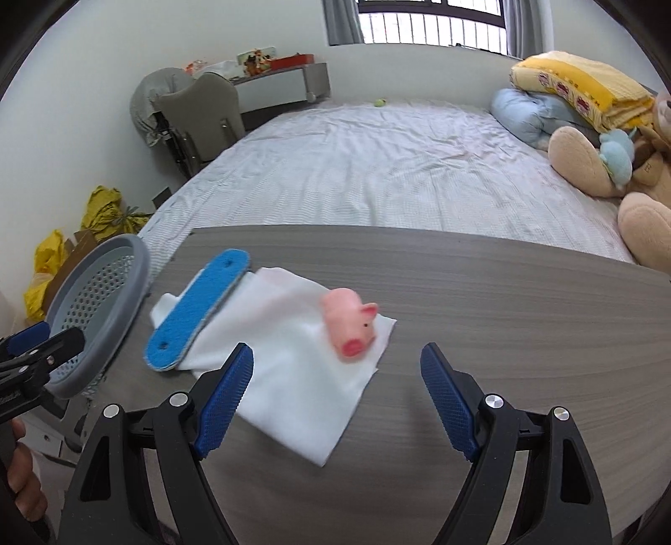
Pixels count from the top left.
Query: What's the distance between the pink toy pig at pixel column 350, row 327 and the white cloth at pixel column 294, row 377 (mm)? Just the number.
Result: 53
Query: Tell me if the white cloth at pixel column 294, row 377 is nearer to the camera than 210 mm. Return a boolean.
Result: True
Query: Need depth of the pink toy pig at pixel column 350, row 327 from the camera. Measure in mm. Just the number.
Result: 153
Query: How far back is pixel column 187, row 229 relative to pixel column 401, row 440, as seen by the camera (mm)? Just the number.
Result: 363
Query: checking depth order, pixel column 217, row 183 or pixel column 191, row 455 nearer the camera?
Result: pixel column 191, row 455
